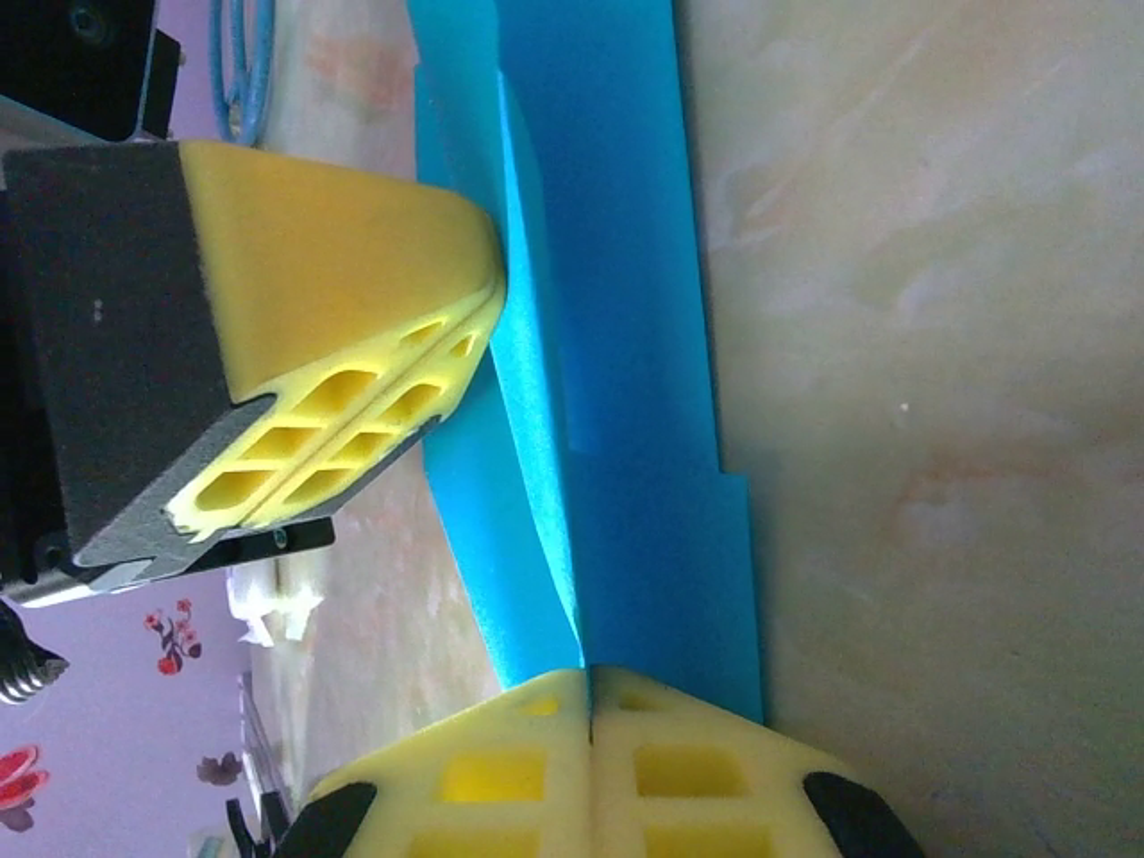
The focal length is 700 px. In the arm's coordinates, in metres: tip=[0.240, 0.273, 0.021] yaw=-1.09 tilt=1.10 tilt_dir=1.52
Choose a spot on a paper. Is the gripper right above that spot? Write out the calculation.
Paper: at (608, 358)
Going straight down, the gripper lands at: (663, 685)
Gap right in the picture: about 0.003 m
Gap up in the picture: about 0.046 m
Picture right, in the arm's axes = (cos(yaw), sin(yaw)) = (cos(-1.09), sin(-1.09)) = (0.462, -0.887)
Picture up, in the arm's axes = (-sin(yaw), cos(yaw)) = (0.887, 0.462)
Move = gap right * picture right + gap up * picture up = 0.003 * (0.462, -0.887) + 0.046 * (0.887, 0.462) = (0.042, 0.019) m
Target = tip + move = (0.240, 0.273) + (0.042, 0.019) = (0.282, 0.292) m
Distance to move = sqrt(0.042^2 + 0.019^2) = 0.046 m
Lined up (within 0.02 m)? 0.046 >= 0.02, so no
